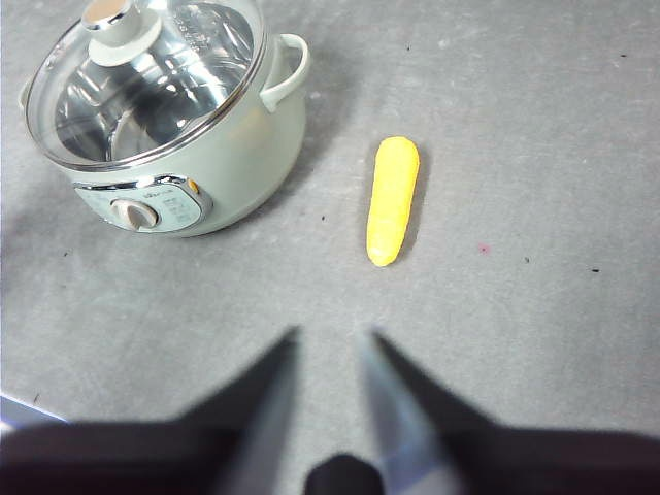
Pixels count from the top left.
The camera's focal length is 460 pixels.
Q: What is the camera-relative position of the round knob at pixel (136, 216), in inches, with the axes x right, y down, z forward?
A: -6.9, -1.0, 15.9
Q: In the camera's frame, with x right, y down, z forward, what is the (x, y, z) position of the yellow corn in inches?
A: 2.2, -3.3, 17.0
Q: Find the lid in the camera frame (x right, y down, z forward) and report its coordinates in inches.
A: -7.8, -7.1, 19.1
